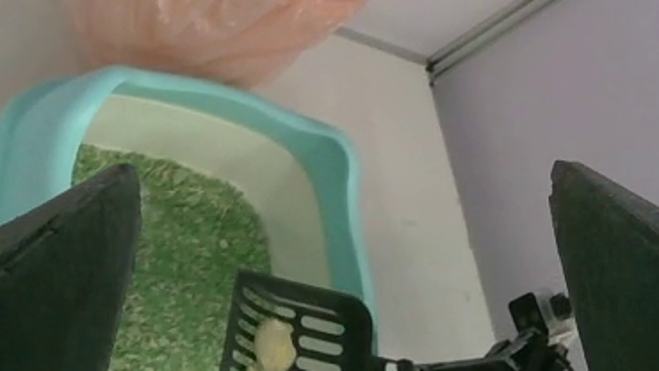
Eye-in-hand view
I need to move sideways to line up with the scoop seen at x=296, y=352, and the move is 1.5 in to the left.
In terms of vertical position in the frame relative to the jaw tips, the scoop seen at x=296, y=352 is further down.
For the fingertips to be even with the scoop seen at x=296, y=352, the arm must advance 3.7 in.
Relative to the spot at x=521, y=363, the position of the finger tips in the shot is higher.
